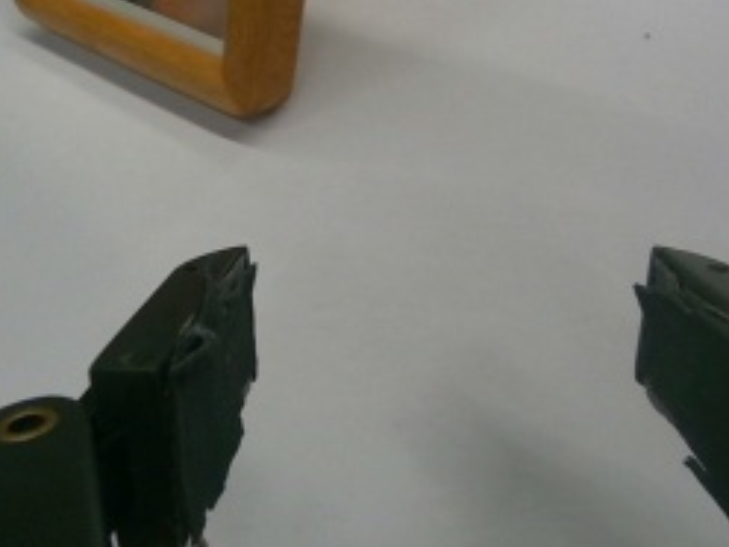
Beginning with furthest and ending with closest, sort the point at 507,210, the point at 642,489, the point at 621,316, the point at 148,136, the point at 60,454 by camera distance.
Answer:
the point at 148,136 > the point at 507,210 > the point at 621,316 > the point at 642,489 > the point at 60,454

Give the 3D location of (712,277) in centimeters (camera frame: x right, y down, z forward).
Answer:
(4.7, 0.1, 8.5)

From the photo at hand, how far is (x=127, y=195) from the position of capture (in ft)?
0.622

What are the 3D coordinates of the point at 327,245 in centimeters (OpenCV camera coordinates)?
(-1.0, -0.8, 17.1)

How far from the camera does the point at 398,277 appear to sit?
0.535 feet

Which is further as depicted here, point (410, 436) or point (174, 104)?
point (174, 104)

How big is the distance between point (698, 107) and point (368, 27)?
114 mm

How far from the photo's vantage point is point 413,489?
0.437ft

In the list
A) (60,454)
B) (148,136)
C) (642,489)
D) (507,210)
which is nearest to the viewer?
(60,454)

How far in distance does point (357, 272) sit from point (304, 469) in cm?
5.1

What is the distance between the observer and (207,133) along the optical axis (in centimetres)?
20.1

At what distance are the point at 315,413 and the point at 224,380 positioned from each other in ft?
0.205

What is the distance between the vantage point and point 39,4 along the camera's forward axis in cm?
22.5

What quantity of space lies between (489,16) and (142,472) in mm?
203

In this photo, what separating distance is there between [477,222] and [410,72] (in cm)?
6.7

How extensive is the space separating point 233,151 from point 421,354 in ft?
0.294

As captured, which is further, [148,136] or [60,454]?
[148,136]

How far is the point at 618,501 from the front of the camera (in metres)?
0.128

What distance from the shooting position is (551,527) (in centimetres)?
12.6

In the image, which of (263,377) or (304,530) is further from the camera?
(263,377)

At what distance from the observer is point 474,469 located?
0.134 meters

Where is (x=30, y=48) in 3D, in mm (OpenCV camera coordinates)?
(-124, -84, 240)

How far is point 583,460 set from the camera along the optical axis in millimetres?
133
